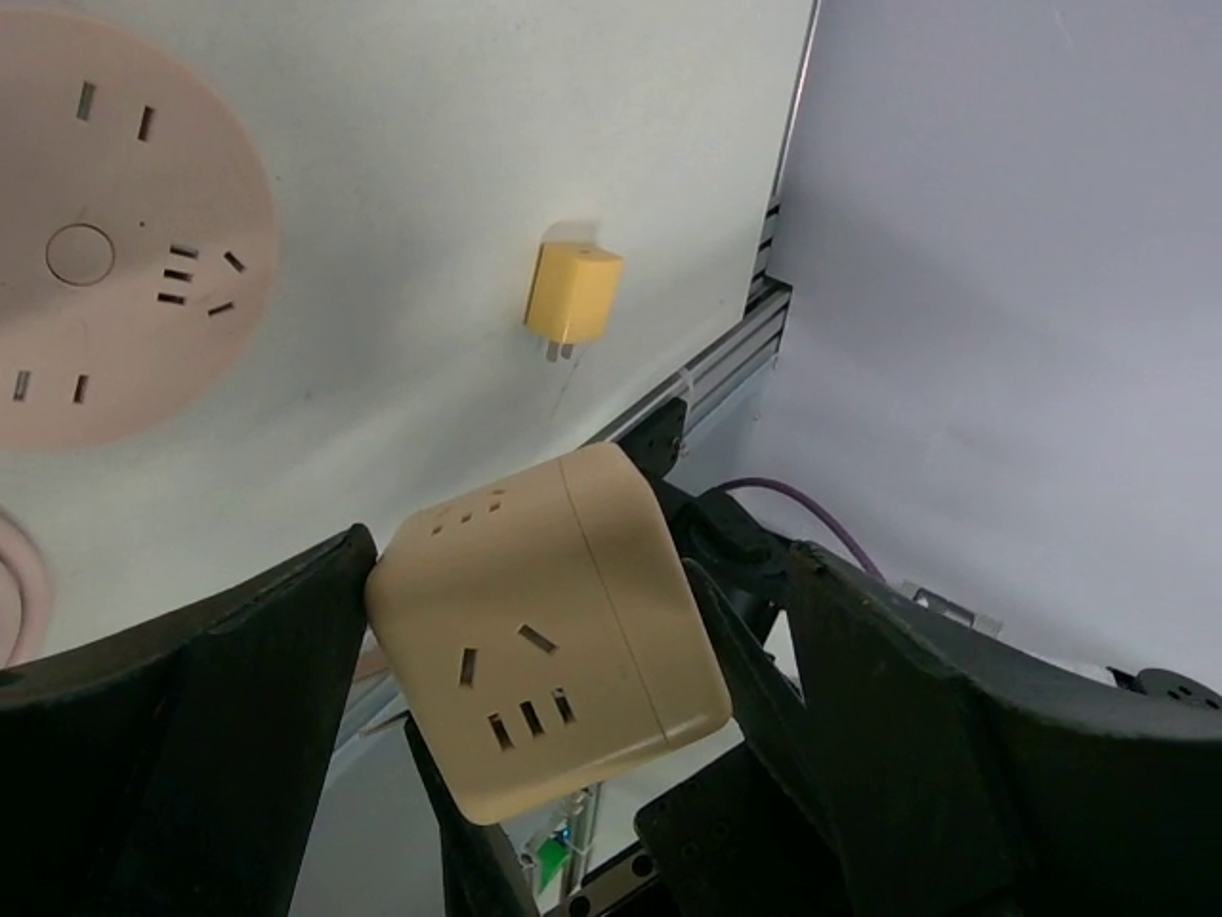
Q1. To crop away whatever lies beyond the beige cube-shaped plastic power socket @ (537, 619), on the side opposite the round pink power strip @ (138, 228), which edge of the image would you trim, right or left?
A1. right

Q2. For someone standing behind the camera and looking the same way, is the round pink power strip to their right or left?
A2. left

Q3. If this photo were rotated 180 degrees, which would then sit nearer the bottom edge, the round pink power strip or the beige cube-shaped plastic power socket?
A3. the round pink power strip

